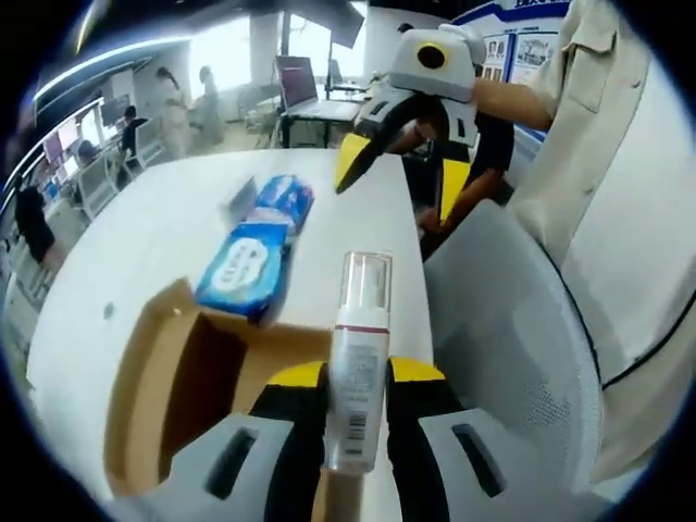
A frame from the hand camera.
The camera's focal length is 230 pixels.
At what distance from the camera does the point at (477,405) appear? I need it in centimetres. 21.4 cm
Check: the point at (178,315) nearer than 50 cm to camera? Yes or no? Yes
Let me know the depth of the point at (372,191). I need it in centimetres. 53.1 cm
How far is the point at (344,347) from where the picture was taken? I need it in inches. 4.0 in
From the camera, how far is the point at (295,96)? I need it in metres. 0.714 m
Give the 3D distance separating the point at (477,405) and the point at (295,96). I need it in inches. 40.9 in
